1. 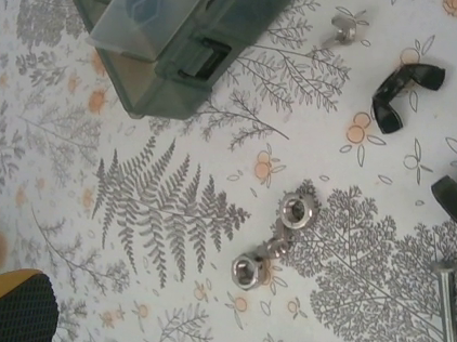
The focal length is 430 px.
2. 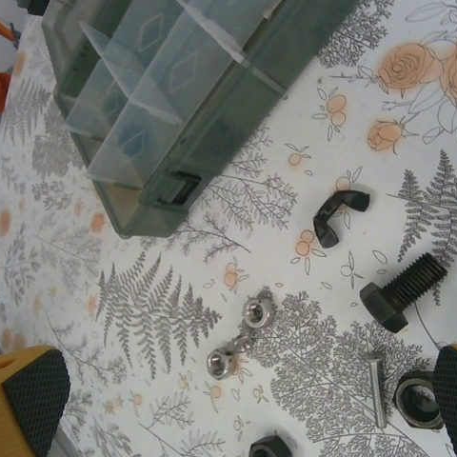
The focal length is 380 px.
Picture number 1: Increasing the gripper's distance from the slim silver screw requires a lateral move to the left.
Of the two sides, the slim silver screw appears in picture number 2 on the right.
